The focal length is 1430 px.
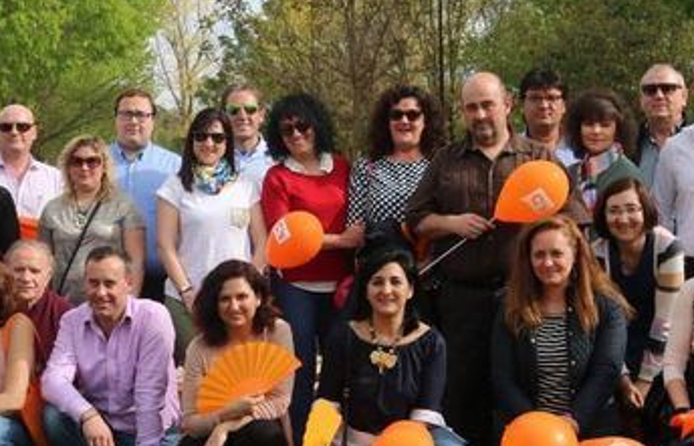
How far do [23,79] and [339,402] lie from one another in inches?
886

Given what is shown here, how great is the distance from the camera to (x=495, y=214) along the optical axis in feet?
20.7

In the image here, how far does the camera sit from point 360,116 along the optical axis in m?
24.4

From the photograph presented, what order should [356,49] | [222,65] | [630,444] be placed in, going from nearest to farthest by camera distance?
[630,444], [356,49], [222,65]

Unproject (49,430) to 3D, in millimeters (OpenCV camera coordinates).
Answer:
(-1336, 935, 6337)

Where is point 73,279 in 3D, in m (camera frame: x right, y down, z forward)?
(-1.34, 0.28, 6.94)

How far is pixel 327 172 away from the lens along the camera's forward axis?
6.90 meters

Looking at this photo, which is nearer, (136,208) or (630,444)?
(630,444)

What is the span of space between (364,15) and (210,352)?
62.8ft

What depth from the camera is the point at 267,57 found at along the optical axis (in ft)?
85.9

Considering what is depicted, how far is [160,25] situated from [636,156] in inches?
1026

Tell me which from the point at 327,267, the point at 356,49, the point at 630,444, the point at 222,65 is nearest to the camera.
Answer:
the point at 630,444

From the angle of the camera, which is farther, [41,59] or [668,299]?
[41,59]

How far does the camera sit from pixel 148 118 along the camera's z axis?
24.7ft

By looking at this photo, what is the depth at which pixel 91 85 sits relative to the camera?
116 feet

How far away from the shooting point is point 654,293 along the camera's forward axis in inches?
255

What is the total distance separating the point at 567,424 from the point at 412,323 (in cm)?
78

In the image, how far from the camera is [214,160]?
689 cm

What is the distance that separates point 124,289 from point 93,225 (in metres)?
0.73

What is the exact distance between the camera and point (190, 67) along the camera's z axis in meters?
47.9

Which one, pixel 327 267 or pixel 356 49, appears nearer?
pixel 327 267

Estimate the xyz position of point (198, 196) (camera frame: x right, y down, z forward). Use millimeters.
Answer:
(-717, -127, 6866)

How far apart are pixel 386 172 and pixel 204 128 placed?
2.95 feet
